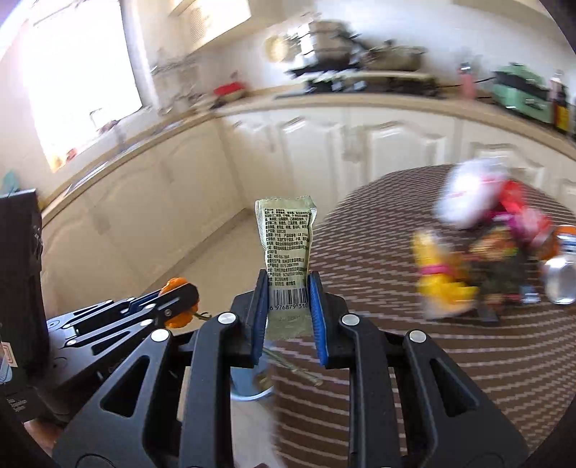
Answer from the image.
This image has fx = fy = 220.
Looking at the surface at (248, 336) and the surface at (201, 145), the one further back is the surface at (201, 145).
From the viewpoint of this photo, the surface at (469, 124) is 46 cm away.
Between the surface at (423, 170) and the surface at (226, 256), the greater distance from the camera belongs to the surface at (226, 256).
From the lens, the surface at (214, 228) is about 138 cm away.
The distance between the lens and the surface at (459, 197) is 20 cm.
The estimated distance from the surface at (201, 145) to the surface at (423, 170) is 115 cm.
